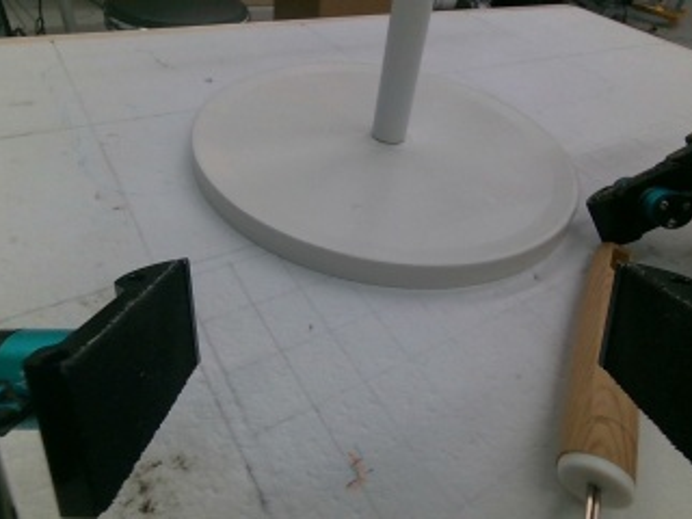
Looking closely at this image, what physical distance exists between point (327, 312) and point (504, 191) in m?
0.12

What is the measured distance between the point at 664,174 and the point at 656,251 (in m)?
0.05

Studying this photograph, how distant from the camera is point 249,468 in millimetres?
136

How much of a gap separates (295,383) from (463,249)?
3.66 inches

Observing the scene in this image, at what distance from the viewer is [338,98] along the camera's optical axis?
295mm

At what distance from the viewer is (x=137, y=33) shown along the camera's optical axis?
36.4 centimetres

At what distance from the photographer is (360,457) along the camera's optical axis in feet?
0.47

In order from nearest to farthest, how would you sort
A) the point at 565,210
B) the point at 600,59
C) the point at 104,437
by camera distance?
the point at 104,437 → the point at 565,210 → the point at 600,59

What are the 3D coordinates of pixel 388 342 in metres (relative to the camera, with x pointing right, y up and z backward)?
(0.016, -0.031, -0.175)

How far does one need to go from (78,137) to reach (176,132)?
49 millimetres

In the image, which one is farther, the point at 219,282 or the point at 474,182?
the point at 474,182

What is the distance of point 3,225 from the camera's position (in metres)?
0.20

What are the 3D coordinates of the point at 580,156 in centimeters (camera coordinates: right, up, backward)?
(15.1, 6.6, -29.8)

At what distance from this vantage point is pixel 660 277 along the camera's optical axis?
0.09m

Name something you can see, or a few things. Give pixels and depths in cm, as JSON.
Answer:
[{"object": "handle", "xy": [595, 398], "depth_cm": 14.1}]

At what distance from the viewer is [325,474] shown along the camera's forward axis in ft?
0.45

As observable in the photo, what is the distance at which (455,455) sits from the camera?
0.15 meters

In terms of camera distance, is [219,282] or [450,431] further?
[219,282]
